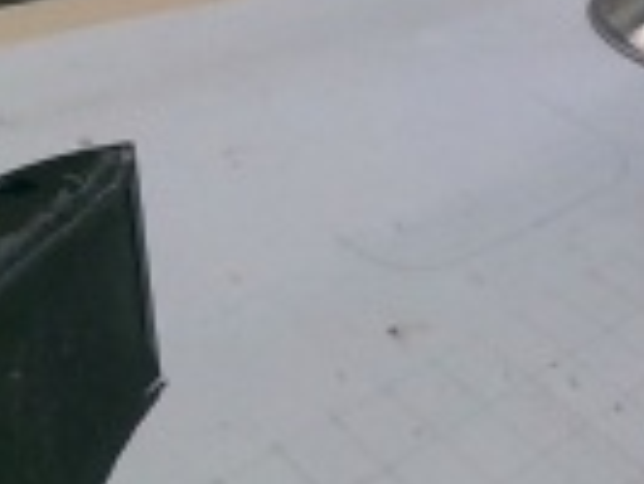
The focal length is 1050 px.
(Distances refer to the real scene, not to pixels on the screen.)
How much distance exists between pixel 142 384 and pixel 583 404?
0.822 ft

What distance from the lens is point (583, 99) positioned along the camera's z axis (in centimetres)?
48.8

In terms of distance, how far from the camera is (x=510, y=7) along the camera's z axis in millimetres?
570

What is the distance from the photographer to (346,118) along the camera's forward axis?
0.458 m

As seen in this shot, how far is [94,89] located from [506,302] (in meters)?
0.207

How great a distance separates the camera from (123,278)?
9.2cm

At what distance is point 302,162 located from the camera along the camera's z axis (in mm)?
427

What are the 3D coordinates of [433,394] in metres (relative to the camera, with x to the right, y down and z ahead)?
(0.035, 0.046, 0.325)

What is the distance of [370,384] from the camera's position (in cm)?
32.8

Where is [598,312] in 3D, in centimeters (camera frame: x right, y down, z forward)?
(9.6, 2.5, 36.0)

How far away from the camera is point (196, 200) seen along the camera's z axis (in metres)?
0.401

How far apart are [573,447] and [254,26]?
29.4cm

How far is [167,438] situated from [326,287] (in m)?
0.081

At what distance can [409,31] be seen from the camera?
1.748ft

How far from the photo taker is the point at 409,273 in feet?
1.224

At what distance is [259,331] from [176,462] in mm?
57

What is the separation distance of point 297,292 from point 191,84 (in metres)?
0.148

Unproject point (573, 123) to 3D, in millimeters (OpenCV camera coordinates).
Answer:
(115, -54, 467)
